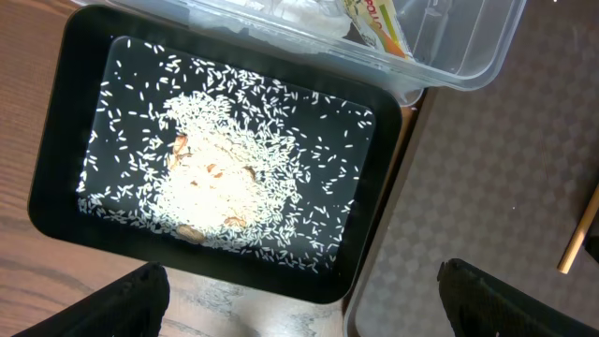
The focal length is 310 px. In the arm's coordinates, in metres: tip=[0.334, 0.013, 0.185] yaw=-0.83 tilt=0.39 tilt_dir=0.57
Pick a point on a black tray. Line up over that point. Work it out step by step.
Black tray: pixel (56, 140)
Going straight down, the gripper lands at: (286, 189)
Offset right in the image ≈ -0.189 m
Offset up in the image ≈ 0.044 m
Image right, in the arm's axes = (cos(yaw), sin(yaw)) = (cos(-0.83), sin(-0.83)) = (0.675, -0.738)
Image up, in the arm's axes = (-sin(yaw), cos(yaw)) = (0.738, 0.675)
Move = offset right × image right + offset up × image up = -0.189 × (0.675, -0.738) + 0.044 × (0.738, 0.675) = (-0.095, 0.169) m
New position = tip + move = (0.334, 0.013) + (-0.095, 0.169) = (0.239, 0.182) m
Distance to move = √((-0.095)² + 0.169²) = 0.194 m
Lined up before moving (within 0.02 m)? 0.194 ≥ 0.02, so no
